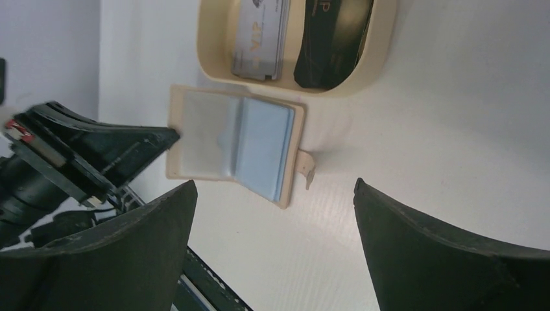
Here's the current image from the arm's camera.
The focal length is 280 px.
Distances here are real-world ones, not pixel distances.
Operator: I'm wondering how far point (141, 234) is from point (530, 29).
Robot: roughly 21.7 cm
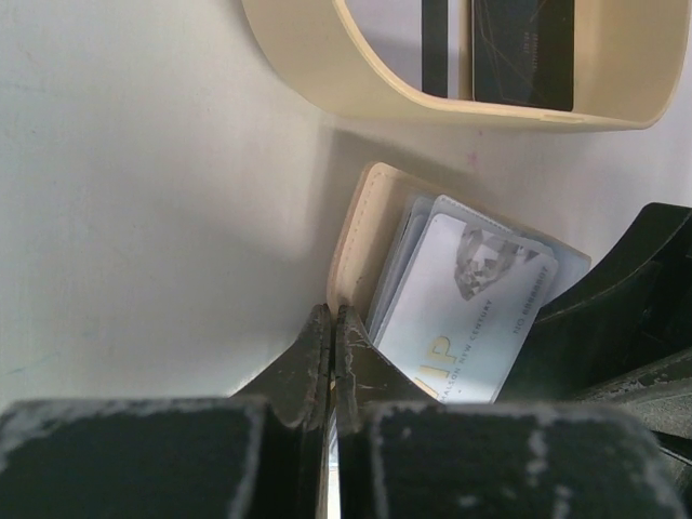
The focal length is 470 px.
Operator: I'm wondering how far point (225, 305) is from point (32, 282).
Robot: roughly 4.6 cm
